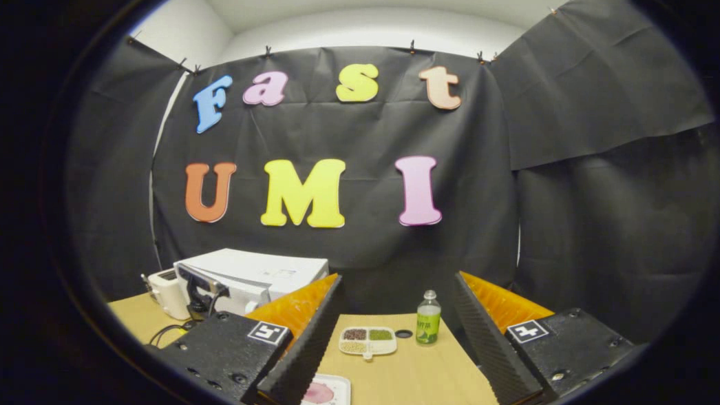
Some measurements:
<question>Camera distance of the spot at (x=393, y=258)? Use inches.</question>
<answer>Approx. 33.1 inches</answer>
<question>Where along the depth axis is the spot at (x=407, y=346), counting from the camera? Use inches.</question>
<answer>Approx. 19.3 inches</answer>
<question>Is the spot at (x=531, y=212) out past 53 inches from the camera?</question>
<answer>Nope</answer>
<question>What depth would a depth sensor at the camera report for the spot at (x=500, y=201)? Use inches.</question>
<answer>Approx. 31.6 inches</answer>
